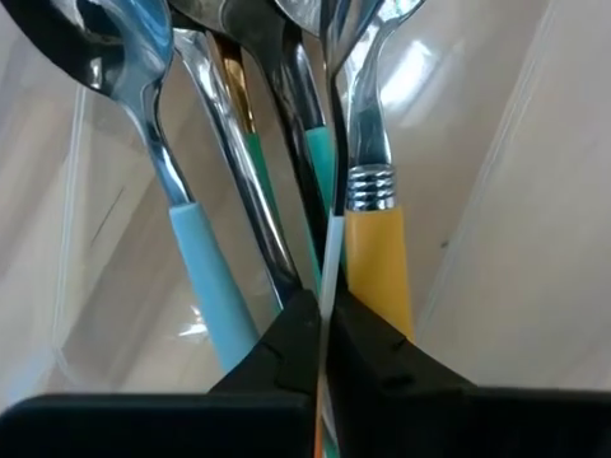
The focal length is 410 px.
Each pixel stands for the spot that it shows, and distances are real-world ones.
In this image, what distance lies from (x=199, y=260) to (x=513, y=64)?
0.334 feet

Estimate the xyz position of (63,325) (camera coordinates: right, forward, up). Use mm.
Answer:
(-78, 126, -31)

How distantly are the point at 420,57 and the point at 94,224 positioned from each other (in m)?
0.104

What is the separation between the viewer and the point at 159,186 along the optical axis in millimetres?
117

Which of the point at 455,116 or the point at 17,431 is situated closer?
the point at 17,431

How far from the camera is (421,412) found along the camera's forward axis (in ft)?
0.151

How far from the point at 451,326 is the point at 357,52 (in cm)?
9.6

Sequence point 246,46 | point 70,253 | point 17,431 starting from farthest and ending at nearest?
point 70,253 → point 246,46 → point 17,431

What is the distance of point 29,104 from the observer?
10.6 cm

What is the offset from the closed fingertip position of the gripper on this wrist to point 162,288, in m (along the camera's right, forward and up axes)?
(-0.048, 0.017, 0.002)

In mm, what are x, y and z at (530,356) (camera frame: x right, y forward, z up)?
(81, 153, -46)

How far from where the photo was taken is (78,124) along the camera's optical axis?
10.9cm

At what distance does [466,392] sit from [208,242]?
80mm

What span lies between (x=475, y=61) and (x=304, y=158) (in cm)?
5.6

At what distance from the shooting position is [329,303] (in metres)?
0.094

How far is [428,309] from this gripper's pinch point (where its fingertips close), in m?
0.050

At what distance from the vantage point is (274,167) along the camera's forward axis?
0.387 ft

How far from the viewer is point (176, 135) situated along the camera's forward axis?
113 mm

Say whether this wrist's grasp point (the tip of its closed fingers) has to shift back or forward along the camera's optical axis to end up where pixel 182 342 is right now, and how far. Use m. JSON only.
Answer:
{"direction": "forward", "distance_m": 0.024}

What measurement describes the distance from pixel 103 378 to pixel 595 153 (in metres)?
0.172

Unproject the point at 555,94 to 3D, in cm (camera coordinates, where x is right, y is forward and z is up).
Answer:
(7.2, 12.3, 3.9)

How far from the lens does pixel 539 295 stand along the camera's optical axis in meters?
0.145

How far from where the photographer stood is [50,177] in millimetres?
112

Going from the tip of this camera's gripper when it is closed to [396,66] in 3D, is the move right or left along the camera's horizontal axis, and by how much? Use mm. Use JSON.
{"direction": "right", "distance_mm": 22}

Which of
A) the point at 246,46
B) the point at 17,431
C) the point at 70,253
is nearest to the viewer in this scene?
the point at 17,431

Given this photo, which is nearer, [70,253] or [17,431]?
[17,431]
